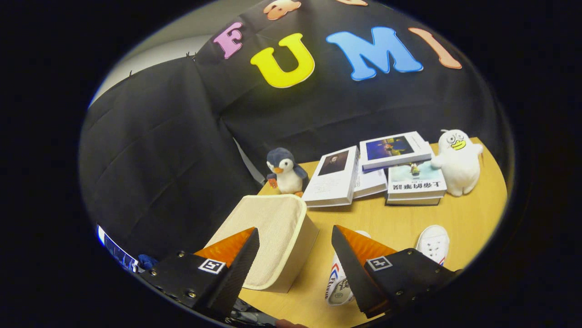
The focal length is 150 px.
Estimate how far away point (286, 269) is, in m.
0.256
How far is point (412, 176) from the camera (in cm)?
31.3
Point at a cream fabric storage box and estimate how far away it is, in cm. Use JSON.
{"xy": [279, 226], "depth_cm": 28.2}
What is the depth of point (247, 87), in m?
0.747
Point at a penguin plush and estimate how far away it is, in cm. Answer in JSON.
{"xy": [288, 176], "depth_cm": 55.8}
